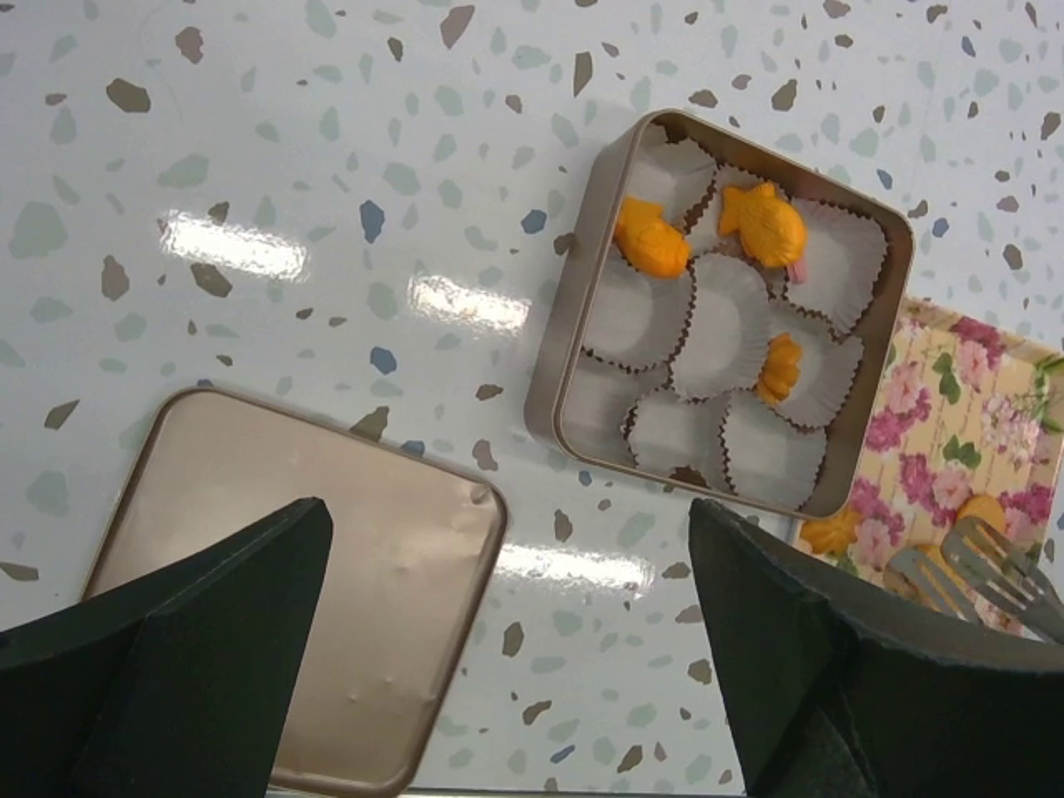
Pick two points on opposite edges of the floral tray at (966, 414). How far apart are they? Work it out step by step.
Physical size ≈ 16.3 cm
Opposite edges: (918, 545), (1014, 336)
Size in pixels = √((1014 − 918)² + (545 − 336)²) = 230 px
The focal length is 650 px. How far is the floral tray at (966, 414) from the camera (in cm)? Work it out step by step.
Distance from the camera = focal length × physical size / size in pixels = 650 × 16.3 / 230 = 46.1 cm
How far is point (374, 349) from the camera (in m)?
0.344
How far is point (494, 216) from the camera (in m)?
0.358
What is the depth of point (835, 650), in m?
0.077
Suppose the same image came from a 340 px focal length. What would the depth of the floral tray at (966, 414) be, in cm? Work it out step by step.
Distance from the camera = focal length × physical size / size in pixels = 340 × 16.3 / 230 = 24.1 cm
